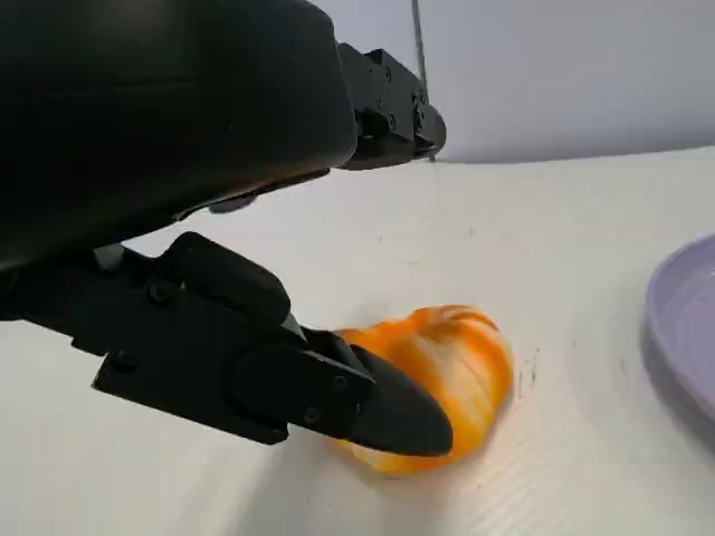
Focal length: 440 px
Which one is deeper in the image, the bun at [447, 374] or pixel [596, 340]?
Pixel [596, 340]
Distance of pixel [558, 32] from the lens? Measure in cm.
40.6 cm
How far is pixel [44, 350] beyond pixel [629, 419] as seen from the camera? Measure in cm.
13.3 cm
Distance of pixel [186, 470] from the lens? Measure in cm.
23.2 cm
What's the camera's distance to pixel [601, 121]? Measure in cm.
44.7 cm
